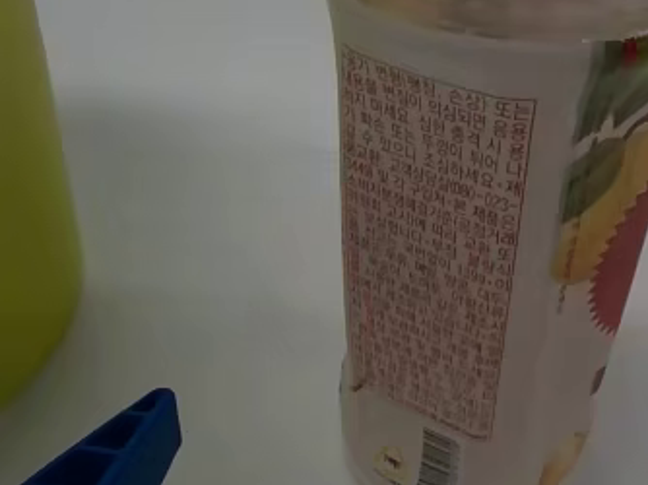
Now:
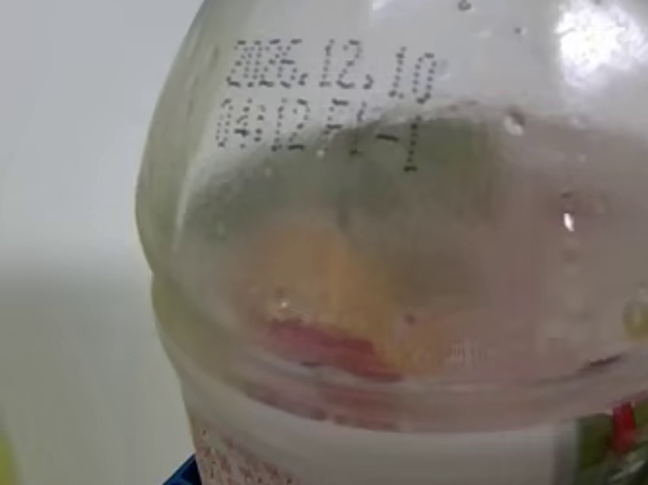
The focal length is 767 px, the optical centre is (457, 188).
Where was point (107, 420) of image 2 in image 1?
[157, 207]
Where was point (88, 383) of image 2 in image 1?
[138, 181]
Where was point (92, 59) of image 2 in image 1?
out of view
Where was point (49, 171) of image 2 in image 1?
[94, 25]
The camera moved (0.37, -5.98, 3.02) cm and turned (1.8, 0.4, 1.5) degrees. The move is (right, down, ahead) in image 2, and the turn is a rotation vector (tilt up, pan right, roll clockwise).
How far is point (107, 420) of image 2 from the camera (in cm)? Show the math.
In image 1: (157, 207)
Lens distortion: small
With the camera's turn undone = (157, 207) rotated by (-1.8, -0.4, -1.5) degrees = (151, 239)
Disparity in y = 239 - 420 = -181 px
Pixels from centre = 239 - 188 = 51 px
Depth = (focal length · move down - pixels from centre · move ahead) / disparity = (767 · (-5.98) - 51 · 3.02) / (-181) = (-4586.66 - 154.02) / (-181) = -4740.68 / (-181) = 26.2 cm
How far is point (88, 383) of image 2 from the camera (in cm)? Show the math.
In image 1: (138, 181)
Lens distortion: small
With the camera's turn undone = (138, 181) rotated by (-1.8, -0.4, -1.5) degrees = (132, 214)
Disparity in y = 214 - 383 = -169 px
Pixels from centre = 214 - 188 = 26 px
Depth = (focal length · move down - pixels from centre · move ahead) / disparity = (767 · (-5.98) - 26 · 3.02) / (-169) = (-4586.66 - 78.52) / (-169) = -4665.18 / (-169) = 27.6 cm
